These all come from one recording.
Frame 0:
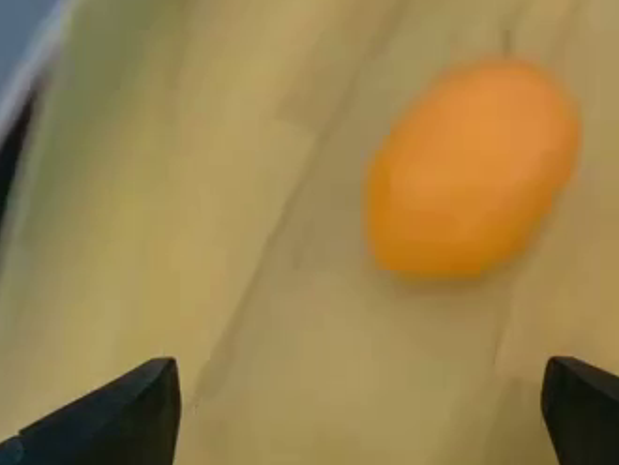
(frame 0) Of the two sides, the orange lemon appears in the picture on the right.
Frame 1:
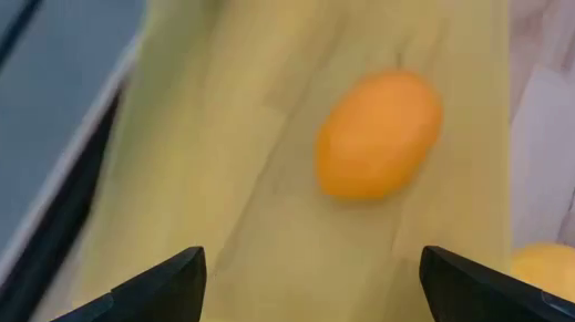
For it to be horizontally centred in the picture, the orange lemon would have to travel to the left.
